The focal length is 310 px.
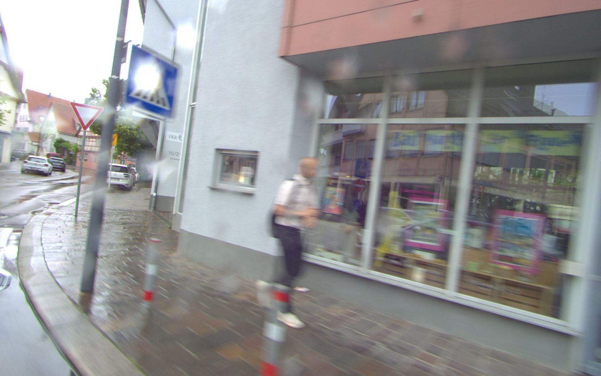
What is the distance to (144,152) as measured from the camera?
36.4 metres

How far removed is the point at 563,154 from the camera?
11.2 feet

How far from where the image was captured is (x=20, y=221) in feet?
25.0

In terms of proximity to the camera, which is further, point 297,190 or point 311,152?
point 311,152

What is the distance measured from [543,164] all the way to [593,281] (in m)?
1.27

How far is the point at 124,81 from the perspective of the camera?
3.83 m

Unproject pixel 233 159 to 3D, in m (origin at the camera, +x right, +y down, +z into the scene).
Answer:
(-1.42, -0.73, 6.41)

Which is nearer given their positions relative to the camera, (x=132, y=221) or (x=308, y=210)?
(x=308, y=210)

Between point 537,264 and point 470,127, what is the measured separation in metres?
1.78

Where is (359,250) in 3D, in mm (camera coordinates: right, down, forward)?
(933, 835, 4960)

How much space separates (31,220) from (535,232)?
34.6 ft

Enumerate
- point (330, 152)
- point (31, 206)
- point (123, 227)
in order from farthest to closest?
point (31, 206) → point (123, 227) → point (330, 152)

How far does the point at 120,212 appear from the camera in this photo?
1091 centimetres

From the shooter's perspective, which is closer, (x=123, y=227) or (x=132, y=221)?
(x=123, y=227)

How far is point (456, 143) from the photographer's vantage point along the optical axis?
3994mm

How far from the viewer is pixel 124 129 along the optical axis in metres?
9.50

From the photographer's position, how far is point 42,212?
29.1 ft

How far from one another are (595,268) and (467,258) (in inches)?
49.2

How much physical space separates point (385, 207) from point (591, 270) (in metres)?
4.03

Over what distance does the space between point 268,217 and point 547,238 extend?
3469 mm

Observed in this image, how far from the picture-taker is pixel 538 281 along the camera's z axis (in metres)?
3.77

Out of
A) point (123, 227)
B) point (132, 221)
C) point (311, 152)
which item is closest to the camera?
point (311, 152)

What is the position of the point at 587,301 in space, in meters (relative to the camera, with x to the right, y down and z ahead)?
(2.96, 1.05, 3.20)
